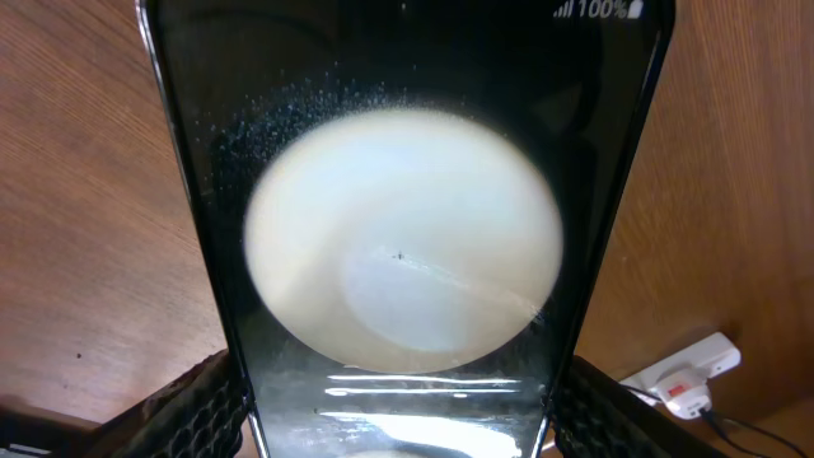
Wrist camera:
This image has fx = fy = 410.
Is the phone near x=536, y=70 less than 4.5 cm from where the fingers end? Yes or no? No.
